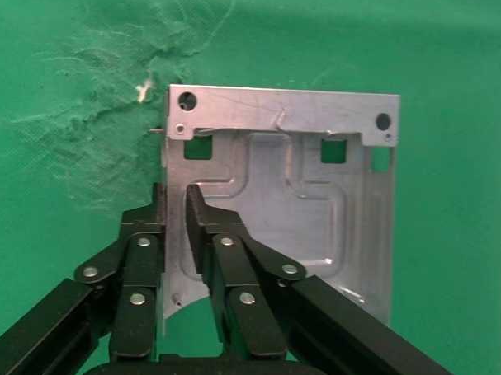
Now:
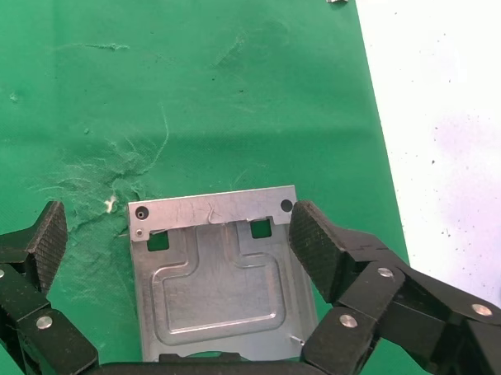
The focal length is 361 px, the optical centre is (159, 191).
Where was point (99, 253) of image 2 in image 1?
[122, 154]
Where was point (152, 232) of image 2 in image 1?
[197, 131]
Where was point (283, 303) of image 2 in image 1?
[343, 249]
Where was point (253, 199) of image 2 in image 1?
[341, 106]
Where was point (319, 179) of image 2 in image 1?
[421, 95]
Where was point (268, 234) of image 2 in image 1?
[341, 160]
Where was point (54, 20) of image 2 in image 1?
out of view
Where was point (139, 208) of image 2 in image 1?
[183, 95]
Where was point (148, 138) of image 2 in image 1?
[205, 5]
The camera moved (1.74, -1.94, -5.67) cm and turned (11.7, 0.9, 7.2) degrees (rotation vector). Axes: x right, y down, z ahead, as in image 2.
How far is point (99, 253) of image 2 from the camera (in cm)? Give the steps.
Same point in image 1: (122, 154)
Lens distortion: small
With the camera's turn undone = (122, 154) rotated by (-11.7, -0.9, -7.2) degrees = (116, 233)
Shift in y = 233 - 253 = -20 px
Pixels from centre = 233 - 191 = 42 px
Depth = (focal length × move down - pixels from centre × move ahead) / shift = (361 × (-1.94) - 42 × (-5.67)) / (-20) = (-700.34 - (-238.14)) / (-20) = -462.2 / (-20) = 23.1 cm
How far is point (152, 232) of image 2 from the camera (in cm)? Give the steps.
Same point in image 1: (197, 131)
Lens distortion: small
With the camera's turn undone = (197, 131) rotated by (-11.7, -0.9, -7.2) degrees = (188, 201)
Shift in x = 188 - 152 = 36 px
Pixels from centre = 188 - 159 = 29 px
Depth = (focal length × move right - pixels from centre × move ahead) / shift = (361 × 1.74 - 29 × (-5.67)) / 36 = (628.14 - (-164.43)) / 36 = 792.57 / 36 = 22.0 cm
